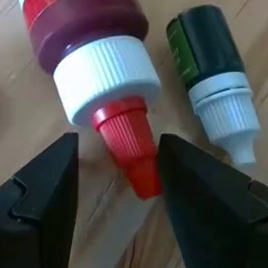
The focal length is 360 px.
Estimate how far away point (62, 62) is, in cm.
9.9
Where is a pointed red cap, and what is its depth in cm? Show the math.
Position in the image: (130, 137)
Edge pixels: (115, 100), (140, 197)
Apparent size = √((140 - 115)² + (197 - 100)²) = 100 px
True size ≈ 2.6 cm
Distance from the camera = focal length · true size / apparent size = 360 · 2.6 / 100 = 9.4 cm
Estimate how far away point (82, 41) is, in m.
0.097
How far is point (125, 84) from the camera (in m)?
0.092
